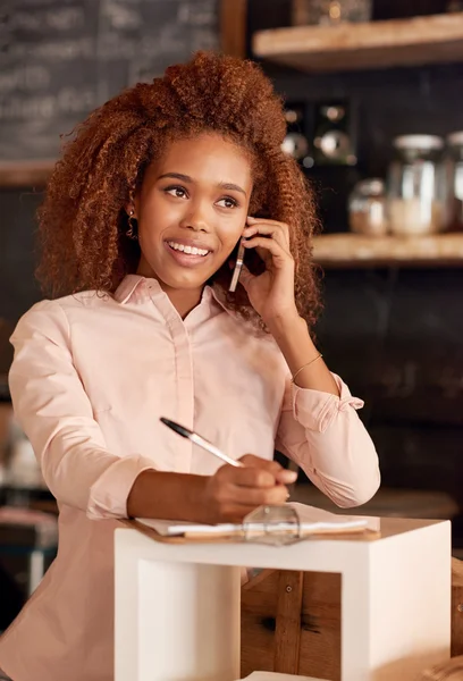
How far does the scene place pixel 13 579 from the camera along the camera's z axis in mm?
3260

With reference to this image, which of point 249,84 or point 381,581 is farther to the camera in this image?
point 249,84

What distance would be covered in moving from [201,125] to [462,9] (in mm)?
1531

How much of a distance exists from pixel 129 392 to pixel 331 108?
1.82m

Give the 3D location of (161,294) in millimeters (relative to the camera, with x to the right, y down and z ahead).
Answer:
(-91, -60, 1420)

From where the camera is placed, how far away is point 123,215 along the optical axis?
1478 millimetres

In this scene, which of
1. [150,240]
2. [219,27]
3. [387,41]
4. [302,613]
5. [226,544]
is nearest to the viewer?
[226,544]

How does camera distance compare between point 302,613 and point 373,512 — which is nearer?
point 302,613

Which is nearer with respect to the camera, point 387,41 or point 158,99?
point 158,99

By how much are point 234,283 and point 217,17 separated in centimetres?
195

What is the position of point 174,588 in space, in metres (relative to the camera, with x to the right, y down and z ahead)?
(-0.05, 0.23, 1.01)

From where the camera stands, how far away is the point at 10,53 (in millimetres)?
3463

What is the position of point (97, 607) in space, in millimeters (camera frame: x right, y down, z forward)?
(-156, 310, 1256)

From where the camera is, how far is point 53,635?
127 cm

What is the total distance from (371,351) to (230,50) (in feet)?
3.16

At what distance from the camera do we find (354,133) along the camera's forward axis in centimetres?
300

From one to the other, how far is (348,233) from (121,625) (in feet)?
7.09

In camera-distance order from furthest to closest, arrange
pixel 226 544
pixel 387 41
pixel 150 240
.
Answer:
pixel 387 41 → pixel 150 240 → pixel 226 544

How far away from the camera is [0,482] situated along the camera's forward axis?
3.19 m

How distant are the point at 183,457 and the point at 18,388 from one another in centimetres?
22

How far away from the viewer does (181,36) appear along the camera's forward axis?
3232 mm

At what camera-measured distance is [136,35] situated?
3289 mm

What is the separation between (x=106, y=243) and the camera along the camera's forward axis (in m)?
1.45
